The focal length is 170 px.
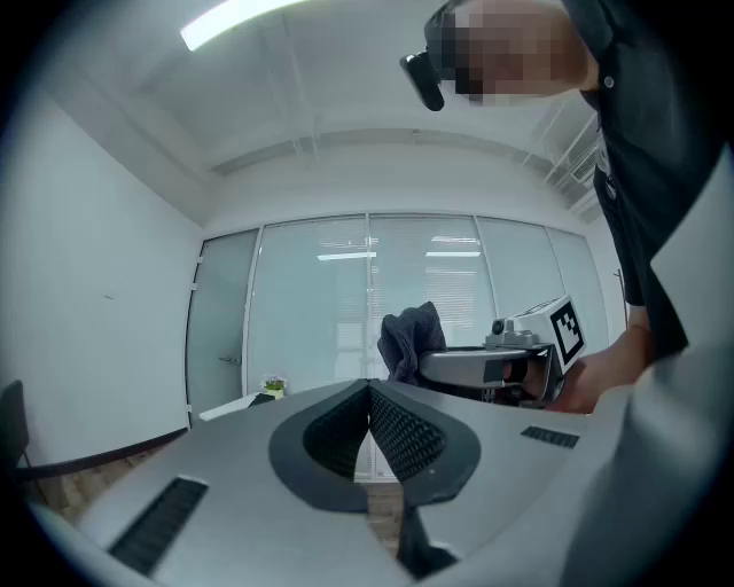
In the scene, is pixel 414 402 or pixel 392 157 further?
pixel 392 157

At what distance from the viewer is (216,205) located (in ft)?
5.862

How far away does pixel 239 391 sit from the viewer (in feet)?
4.112

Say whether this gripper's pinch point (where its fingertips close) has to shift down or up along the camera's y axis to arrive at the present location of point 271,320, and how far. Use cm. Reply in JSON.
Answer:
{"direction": "down", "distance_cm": 15.2}

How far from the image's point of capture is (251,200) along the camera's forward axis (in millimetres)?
1724

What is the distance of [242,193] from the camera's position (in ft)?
5.835

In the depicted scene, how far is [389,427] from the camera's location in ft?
0.262

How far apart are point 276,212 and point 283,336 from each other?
50.87 inches

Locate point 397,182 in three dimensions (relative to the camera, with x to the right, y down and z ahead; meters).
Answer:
(0.328, -1.194, 1.612)

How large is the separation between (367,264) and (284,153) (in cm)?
209.0

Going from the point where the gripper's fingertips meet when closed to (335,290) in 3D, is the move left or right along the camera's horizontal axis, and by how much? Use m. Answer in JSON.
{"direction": "left", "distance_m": 0.257}

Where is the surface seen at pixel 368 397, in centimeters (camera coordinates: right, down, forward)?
(0.2, 6.1, 9.7)

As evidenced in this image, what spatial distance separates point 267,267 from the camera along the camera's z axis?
1502 mm

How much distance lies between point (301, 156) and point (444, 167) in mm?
1813

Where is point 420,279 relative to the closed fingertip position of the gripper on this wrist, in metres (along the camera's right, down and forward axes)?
(0.434, -0.196, 1.263)

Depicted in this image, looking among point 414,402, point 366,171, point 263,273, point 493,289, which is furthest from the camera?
point 366,171

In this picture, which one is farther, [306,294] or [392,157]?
[392,157]

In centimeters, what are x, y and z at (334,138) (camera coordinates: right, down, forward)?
(-41.4, -207.7, 178.4)

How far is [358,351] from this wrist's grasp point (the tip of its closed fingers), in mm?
1216

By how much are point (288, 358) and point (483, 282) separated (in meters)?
1.744

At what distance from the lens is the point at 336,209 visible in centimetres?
157.8

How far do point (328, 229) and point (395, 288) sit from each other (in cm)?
82.7

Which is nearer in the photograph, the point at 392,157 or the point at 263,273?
the point at 263,273

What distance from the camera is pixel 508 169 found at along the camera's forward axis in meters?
1.598

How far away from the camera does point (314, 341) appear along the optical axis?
131.6cm

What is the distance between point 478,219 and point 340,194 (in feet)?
4.659

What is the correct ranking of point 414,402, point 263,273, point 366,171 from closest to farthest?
point 414,402, point 263,273, point 366,171
